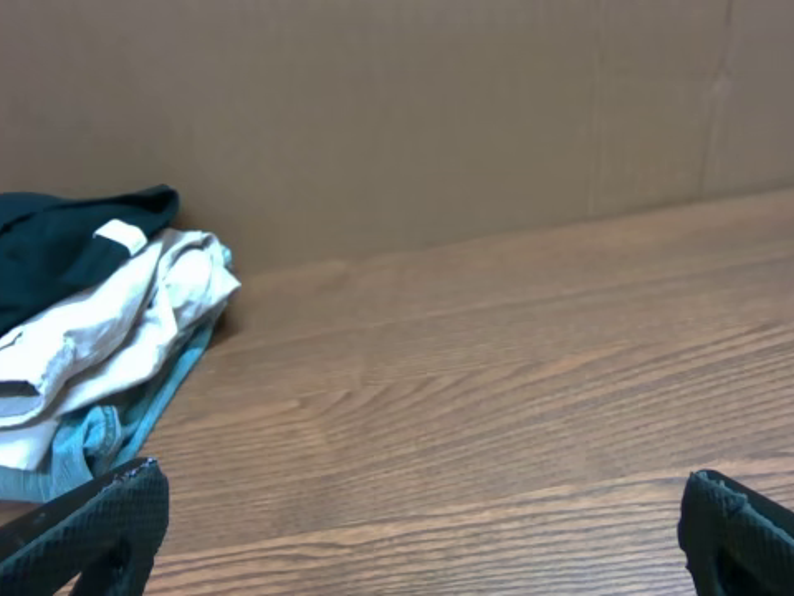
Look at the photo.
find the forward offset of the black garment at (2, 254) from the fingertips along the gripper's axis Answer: 25.4 centimeters.
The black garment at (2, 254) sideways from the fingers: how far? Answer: 27.9 centimeters left.
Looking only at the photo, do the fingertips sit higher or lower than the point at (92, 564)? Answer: Higher.
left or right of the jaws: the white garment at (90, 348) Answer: Left.
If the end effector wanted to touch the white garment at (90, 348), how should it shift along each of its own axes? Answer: 22.3 centimeters left / 11.2 centimeters down / 23.1 centimeters forward.
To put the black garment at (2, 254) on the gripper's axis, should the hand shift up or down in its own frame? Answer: Down.
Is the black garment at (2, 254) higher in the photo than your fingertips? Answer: Yes.
